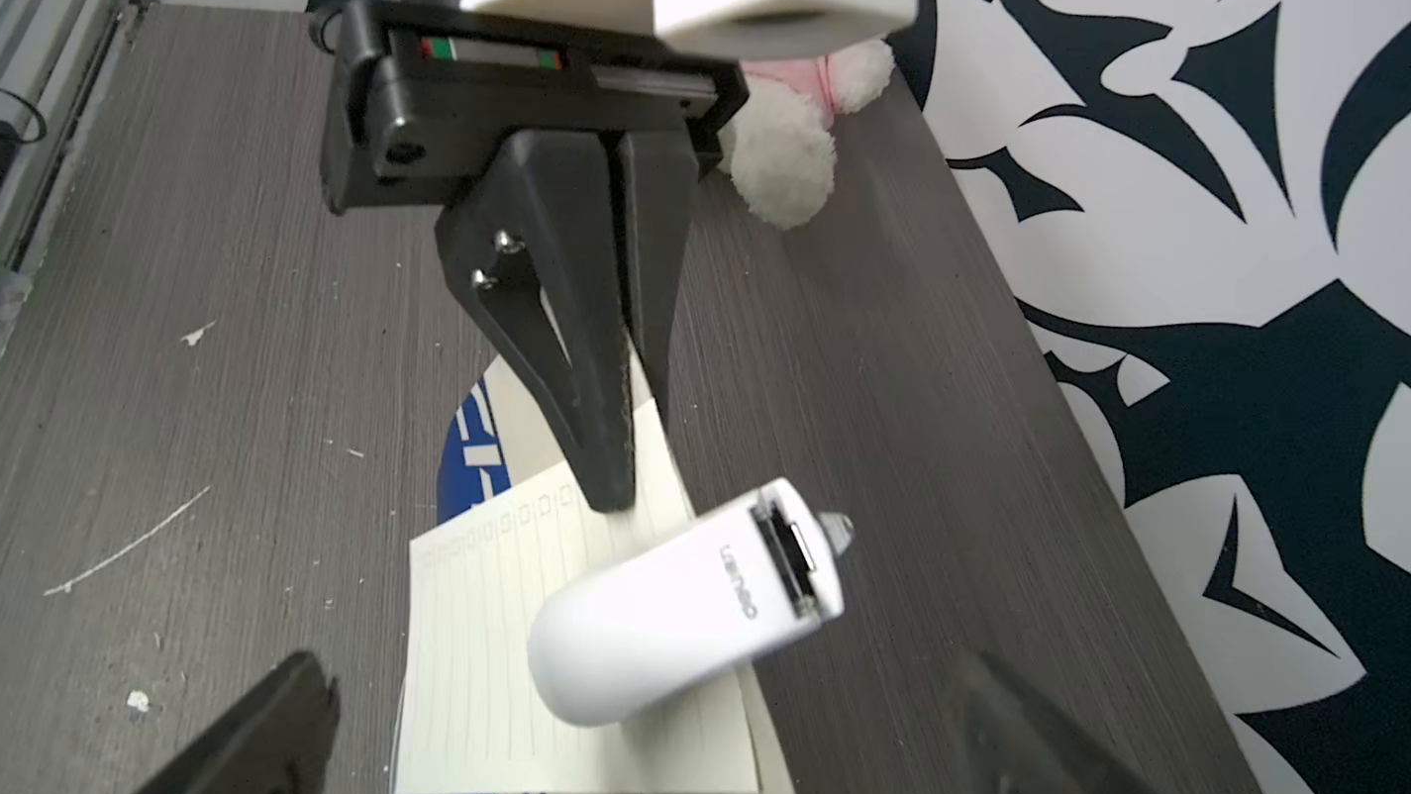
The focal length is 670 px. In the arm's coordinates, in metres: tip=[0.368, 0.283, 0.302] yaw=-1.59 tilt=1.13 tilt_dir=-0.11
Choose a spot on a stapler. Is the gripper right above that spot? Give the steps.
Stapler: pixel (671, 623)
Where the gripper would land: (656, 701)
Error right in the picture: about 0.001 m
Error up in the picture: about 0.009 m
Picture right, in the arm's axes = (cos(yaw), sin(yaw)) = (cos(-1.59), sin(-1.59)) = (-0.019, -1.000)
Picture up, in the arm's axes = (-sin(yaw), cos(yaw)) = (1.000, -0.019)
Move = error right * picture right + error up * picture up = 0.001 * (-0.019, -1.000) + 0.009 * (1.000, -0.019) = (0.009, -0.001) m
Target = tip + move = (0.368, 0.283) + (0.009, -0.001) = (0.377, 0.282) m
Length of the move = sqrt(0.009^2 + (-0.001)^2) = 0.009 m
Lined up (within 0.02 m)? 0.009 < 0.02, so yes
